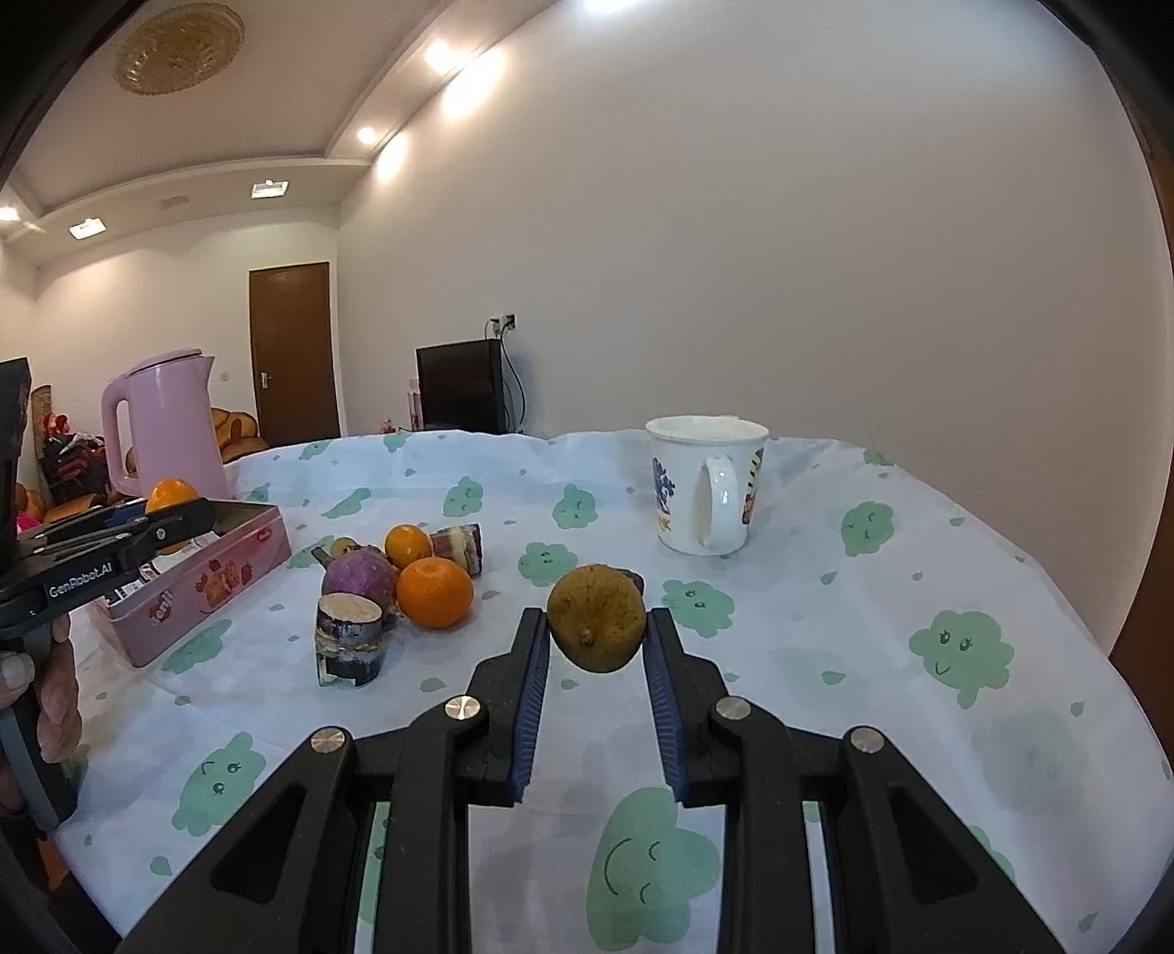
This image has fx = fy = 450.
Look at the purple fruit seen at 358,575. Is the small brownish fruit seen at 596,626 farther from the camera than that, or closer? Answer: Closer
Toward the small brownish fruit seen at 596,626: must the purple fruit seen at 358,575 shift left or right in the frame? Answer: Right
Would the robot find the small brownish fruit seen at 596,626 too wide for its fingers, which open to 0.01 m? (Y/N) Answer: Y
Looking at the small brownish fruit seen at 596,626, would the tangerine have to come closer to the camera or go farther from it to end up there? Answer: Closer
